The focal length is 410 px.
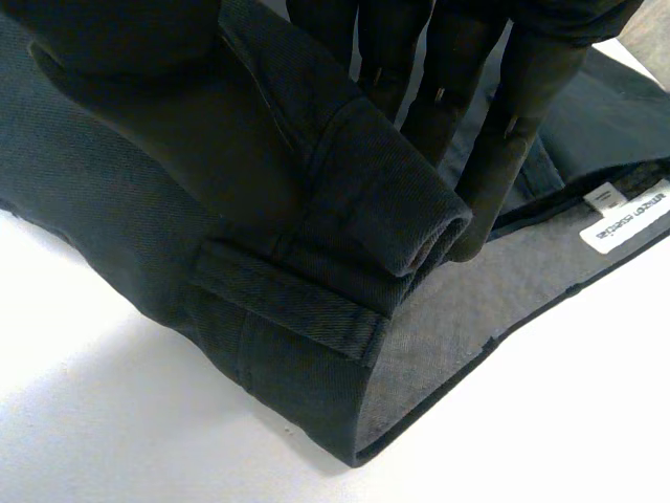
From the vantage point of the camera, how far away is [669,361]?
0.836 ft

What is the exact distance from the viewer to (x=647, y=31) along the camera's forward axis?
1.927 ft
